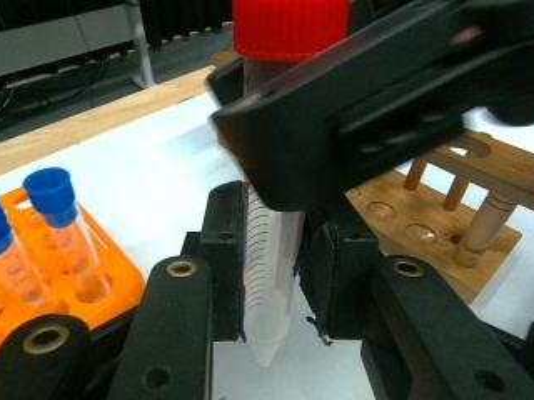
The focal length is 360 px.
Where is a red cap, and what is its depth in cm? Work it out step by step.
Position in the image: (286, 29)
Opposite edges: (234, 30), (346, 30)
Size in pixels = 346 − 234 = 112 px
Physical size ≈ 2.1 cm
Distance from the camera = focal length × physical size / size in pixels = 360 × 2.1 / 112 = 6.8 cm
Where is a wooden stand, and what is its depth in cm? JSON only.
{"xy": [429, 229], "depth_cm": 24.3}
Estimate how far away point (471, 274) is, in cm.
21.5
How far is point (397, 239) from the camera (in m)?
0.237
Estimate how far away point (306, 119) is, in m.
0.061
